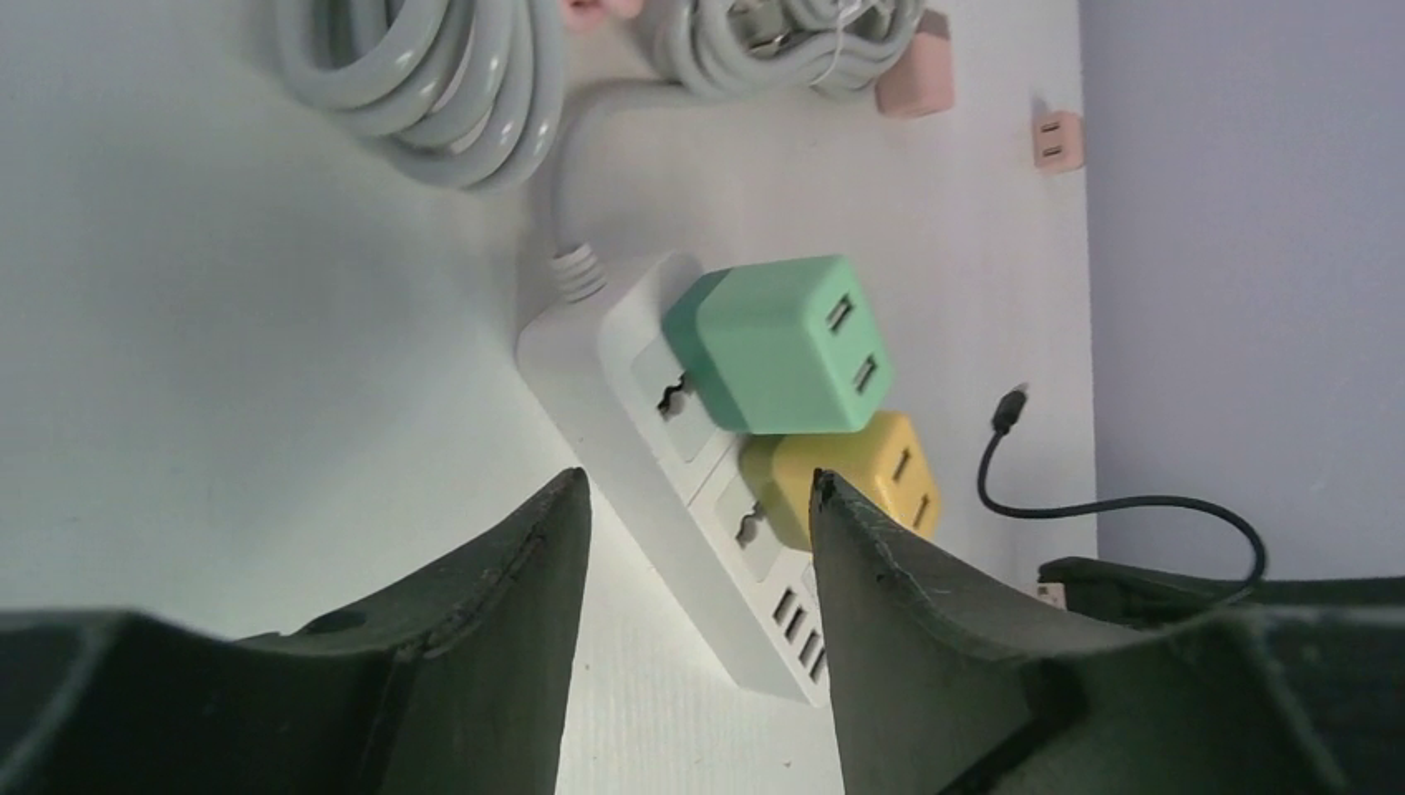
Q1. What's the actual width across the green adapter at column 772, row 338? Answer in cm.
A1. 5.1 centimeters

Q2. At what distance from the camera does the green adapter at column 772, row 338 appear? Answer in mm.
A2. 163 millimeters

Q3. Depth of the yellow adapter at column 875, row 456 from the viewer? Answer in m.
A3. 0.183 meters

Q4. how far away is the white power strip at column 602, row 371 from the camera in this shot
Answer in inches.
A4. 6.7 inches

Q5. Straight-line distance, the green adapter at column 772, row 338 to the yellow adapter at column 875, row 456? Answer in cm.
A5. 4.4 centimeters

